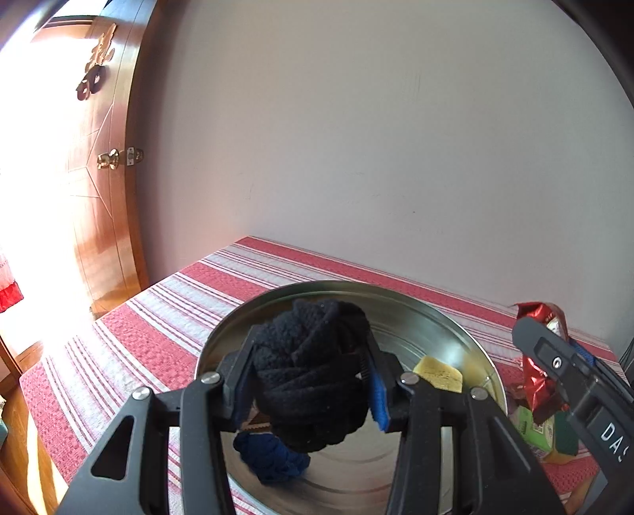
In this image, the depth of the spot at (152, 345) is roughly 23.2 cm.
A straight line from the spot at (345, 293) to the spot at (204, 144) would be 53.6 cm long.
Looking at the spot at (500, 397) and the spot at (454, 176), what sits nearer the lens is the spot at (500, 397).
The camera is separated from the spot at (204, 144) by 52.8 cm.
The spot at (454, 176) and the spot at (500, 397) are 37.9 cm apart.
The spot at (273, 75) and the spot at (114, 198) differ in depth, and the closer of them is the spot at (273, 75).
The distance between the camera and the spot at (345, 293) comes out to 28.3 cm.
